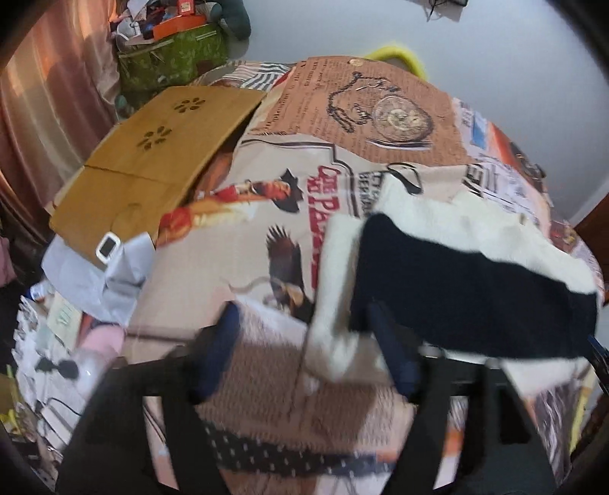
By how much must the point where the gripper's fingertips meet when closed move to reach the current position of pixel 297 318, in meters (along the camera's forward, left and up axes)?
(0.053, 0.006, -0.024)

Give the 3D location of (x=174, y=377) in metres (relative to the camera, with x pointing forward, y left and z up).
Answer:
(0.060, 0.043, -0.044)

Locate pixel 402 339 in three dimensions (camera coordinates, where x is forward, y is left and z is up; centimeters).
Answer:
(7.9, -3.7, -3.6)

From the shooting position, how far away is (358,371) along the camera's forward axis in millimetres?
154

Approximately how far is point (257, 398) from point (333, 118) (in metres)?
0.43

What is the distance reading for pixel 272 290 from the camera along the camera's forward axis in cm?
18.7

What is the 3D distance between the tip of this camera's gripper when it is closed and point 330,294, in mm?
57

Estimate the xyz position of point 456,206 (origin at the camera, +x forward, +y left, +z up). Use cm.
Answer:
(23.8, -18.4, 4.8)

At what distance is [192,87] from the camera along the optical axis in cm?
49.3

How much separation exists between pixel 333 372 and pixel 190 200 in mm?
321

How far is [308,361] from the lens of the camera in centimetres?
16.5

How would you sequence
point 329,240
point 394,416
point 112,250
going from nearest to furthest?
point 394,416, point 329,240, point 112,250

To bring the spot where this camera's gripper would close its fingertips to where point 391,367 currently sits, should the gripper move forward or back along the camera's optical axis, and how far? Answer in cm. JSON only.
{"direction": "back", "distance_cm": 5.5}

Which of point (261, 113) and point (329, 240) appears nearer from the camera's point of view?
point (329, 240)

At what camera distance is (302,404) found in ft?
0.48

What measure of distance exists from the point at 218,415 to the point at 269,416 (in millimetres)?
40

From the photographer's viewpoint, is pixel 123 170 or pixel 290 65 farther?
pixel 290 65

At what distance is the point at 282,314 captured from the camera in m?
0.18

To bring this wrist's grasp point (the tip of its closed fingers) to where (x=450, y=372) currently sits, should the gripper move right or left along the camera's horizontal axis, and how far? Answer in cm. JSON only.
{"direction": "right", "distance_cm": 4.9}

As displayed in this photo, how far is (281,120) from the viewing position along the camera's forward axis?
14.52 inches

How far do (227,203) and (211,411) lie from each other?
19.5 cm

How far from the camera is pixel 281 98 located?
16.13 inches

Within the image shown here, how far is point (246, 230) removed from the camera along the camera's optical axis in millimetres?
214

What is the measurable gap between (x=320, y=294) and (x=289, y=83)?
1.573ft

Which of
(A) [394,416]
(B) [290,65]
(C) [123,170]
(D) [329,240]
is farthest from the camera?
(B) [290,65]
